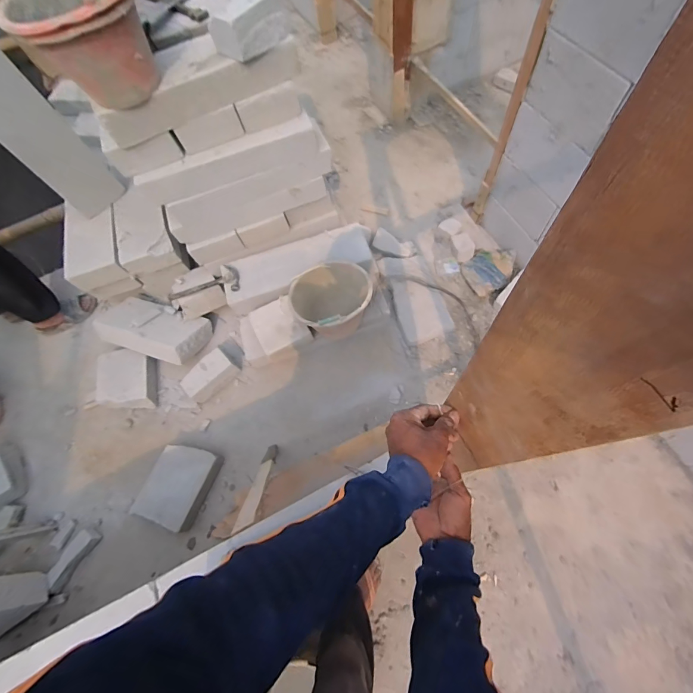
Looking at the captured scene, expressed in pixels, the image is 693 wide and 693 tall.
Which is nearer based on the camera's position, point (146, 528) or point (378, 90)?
point (146, 528)

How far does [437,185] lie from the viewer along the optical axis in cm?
180.2

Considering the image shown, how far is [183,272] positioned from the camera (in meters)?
1.60

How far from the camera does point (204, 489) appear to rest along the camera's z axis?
1336mm

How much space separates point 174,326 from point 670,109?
1643 millimetres

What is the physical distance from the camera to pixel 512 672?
1120mm

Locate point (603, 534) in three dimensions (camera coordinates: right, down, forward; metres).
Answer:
(0.870, 0.632, 1.180)

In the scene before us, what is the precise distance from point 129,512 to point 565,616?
1523mm

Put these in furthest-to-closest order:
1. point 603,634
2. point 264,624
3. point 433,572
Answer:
point 603,634
point 433,572
point 264,624

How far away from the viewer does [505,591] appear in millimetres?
1167

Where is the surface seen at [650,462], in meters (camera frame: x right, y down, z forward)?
(1.109, 0.420, 1.252)

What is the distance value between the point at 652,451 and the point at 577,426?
4.806 ft

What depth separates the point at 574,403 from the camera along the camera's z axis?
21.8 cm

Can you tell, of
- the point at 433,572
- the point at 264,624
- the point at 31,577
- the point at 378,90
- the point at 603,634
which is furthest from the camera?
the point at 378,90

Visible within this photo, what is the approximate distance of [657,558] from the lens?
1.15m

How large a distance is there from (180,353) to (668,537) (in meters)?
1.89

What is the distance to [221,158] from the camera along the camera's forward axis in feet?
3.82

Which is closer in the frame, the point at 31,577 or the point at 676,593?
the point at 676,593

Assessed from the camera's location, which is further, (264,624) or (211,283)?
(211,283)

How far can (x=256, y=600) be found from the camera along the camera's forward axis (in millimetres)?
297

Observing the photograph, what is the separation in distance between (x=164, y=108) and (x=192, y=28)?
1.158 ft

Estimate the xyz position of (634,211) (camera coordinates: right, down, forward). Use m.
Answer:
(0.107, -0.050, 0.123)

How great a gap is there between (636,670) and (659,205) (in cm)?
158.9
